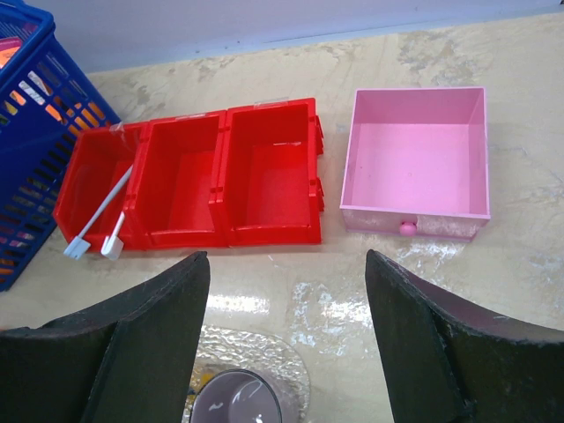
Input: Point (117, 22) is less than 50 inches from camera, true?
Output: Yes
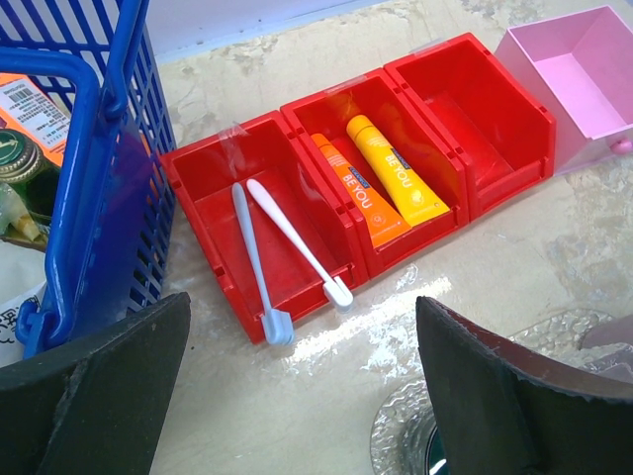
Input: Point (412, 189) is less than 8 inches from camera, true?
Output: No
